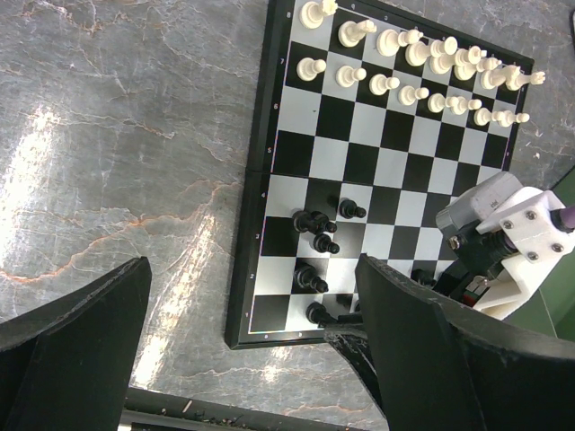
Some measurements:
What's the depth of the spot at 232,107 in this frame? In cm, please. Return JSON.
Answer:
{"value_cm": 28.4}
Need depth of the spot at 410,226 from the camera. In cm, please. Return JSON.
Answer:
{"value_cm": 36.4}
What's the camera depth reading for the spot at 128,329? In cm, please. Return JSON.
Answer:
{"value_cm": 11.8}
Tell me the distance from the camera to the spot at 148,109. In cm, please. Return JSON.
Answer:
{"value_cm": 25.8}
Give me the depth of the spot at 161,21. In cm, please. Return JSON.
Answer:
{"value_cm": 25.1}
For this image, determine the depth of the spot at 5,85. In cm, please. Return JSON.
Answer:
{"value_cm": 21.8}
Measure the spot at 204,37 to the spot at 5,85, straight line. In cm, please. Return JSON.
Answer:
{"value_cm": 12.9}
